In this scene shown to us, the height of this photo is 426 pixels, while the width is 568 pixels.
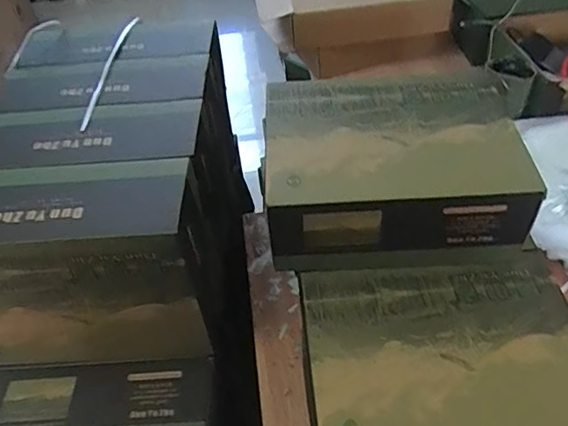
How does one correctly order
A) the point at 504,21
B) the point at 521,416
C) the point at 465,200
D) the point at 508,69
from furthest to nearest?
the point at 504,21, the point at 508,69, the point at 465,200, the point at 521,416

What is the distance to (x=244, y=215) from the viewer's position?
3.255 feet

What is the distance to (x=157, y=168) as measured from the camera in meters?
0.66

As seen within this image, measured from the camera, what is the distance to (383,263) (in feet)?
2.28

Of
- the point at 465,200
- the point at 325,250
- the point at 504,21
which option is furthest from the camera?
the point at 504,21

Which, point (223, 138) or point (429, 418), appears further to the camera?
point (223, 138)

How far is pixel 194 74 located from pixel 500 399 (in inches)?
23.38

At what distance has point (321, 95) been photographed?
2.520 ft

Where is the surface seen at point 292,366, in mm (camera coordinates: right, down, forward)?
(12, 220, 755)

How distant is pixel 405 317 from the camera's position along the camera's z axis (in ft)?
2.14

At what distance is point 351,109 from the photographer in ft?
2.42

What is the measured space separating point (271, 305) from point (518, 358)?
0.38 metres

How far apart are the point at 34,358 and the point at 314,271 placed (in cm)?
41.3

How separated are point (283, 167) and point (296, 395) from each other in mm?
314

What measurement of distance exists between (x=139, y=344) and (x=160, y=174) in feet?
0.80

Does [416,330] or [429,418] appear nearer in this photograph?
[429,418]

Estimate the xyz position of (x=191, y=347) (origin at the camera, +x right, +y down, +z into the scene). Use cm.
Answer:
(-12.6, 18.3, 72.0)

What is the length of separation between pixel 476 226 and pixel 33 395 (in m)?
0.63

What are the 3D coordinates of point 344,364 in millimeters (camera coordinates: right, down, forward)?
(71, 176, 615)

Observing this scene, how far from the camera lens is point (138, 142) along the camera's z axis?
27.12 inches

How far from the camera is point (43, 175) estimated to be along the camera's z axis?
0.66 metres

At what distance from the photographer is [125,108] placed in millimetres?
761

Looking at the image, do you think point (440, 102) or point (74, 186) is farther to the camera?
point (440, 102)
